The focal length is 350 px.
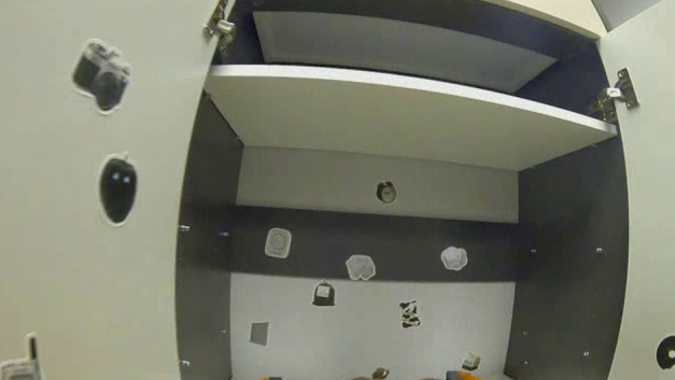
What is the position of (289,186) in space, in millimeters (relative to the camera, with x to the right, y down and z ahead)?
(-89, -8, 626)

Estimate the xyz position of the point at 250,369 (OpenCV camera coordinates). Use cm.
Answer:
(-17.8, 39.0, 57.1)

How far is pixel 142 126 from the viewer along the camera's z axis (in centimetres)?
22.7

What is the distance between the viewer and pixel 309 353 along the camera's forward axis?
0.583 meters

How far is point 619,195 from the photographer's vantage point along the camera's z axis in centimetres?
35.9

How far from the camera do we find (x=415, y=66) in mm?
623

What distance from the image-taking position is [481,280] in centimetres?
61.7

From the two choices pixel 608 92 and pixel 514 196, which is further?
pixel 514 196

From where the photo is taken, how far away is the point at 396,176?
63.8 cm

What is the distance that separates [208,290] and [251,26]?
0.475 meters

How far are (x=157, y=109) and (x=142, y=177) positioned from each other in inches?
2.50

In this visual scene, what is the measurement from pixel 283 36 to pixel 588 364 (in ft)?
2.576

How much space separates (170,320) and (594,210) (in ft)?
1.876

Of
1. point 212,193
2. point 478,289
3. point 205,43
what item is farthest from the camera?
point 478,289

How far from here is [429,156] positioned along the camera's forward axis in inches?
24.54

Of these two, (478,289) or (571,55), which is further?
(478,289)

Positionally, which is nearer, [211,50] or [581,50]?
[211,50]

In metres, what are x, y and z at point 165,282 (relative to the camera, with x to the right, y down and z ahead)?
(-0.159, 0.091, 0.275)

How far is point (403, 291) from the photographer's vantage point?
2.000 feet

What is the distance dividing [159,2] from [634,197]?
1.836 ft

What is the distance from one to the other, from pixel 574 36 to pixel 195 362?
0.770 metres

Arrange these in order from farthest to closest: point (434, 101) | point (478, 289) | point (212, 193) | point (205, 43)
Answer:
1. point (478, 289)
2. point (212, 193)
3. point (434, 101)
4. point (205, 43)

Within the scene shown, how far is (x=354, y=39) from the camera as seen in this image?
548mm
